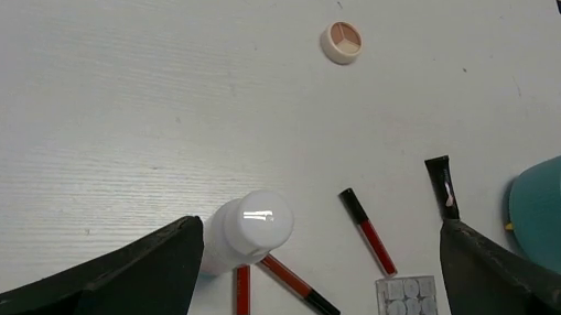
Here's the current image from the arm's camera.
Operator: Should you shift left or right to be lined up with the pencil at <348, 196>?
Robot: right
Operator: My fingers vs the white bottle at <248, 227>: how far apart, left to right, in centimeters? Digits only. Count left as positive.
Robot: 4.4
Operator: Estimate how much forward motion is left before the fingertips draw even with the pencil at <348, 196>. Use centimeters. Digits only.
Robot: 19.2
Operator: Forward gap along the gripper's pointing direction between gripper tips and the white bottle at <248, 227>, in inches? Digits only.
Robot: 2.1
